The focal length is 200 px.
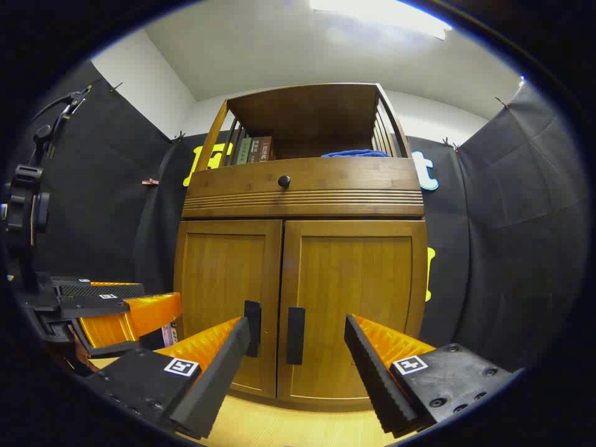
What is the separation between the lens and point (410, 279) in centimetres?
31.3

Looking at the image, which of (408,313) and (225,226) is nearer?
(408,313)

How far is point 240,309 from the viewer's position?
36.0 centimetres

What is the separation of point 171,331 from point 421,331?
114.4cm

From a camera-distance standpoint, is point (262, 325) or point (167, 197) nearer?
point (262, 325)

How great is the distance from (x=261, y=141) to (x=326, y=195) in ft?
1.706

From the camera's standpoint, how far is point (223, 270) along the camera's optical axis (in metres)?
0.388

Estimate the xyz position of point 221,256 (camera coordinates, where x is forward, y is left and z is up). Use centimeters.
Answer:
(39.7, 16.4, -7.9)

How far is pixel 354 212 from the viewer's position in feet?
1.191

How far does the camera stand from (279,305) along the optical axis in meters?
0.359

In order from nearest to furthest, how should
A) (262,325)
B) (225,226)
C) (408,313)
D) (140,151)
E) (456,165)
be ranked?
(408,313), (262,325), (225,226), (140,151), (456,165)

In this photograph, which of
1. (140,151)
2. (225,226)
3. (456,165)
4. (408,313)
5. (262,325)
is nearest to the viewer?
(408,313)

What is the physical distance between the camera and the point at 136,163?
78.4cm

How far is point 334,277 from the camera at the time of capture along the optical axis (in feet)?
1.128

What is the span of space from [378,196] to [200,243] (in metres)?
0.399

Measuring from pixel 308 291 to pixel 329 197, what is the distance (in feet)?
0.684

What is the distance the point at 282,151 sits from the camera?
0.867m

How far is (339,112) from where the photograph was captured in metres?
0.656

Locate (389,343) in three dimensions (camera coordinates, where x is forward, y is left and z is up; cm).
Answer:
(8.9, -5.5, -8.1)

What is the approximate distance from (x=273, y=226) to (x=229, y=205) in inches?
4.82

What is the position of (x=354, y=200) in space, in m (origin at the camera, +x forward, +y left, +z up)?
(0.370, -0.109, 0.050)

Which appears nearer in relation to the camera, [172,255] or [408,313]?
[408,313]

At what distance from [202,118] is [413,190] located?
2.101 m
